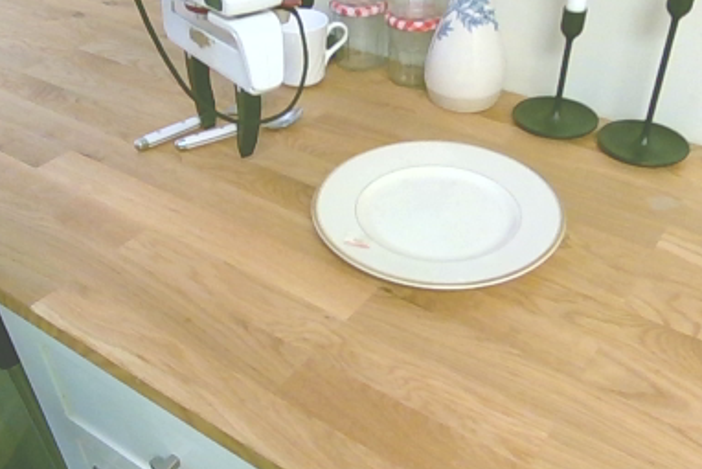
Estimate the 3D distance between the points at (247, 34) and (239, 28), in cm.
0.8
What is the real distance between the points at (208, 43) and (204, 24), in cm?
1.9
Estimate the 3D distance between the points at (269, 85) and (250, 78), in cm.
2.2
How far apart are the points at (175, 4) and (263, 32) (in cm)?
15.7
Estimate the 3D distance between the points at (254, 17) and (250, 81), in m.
0.061
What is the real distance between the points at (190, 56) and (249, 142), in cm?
12.3
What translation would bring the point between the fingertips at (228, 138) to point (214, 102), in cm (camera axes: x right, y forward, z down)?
-1.9, 1.1, -4.5
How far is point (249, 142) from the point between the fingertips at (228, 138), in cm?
5.3
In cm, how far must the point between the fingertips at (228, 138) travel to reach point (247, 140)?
5.5
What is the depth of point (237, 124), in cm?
78.6
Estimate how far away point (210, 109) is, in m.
0.857
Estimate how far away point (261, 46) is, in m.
0.697
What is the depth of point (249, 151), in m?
0.812
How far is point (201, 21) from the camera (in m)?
0.756
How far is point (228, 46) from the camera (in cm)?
72.3
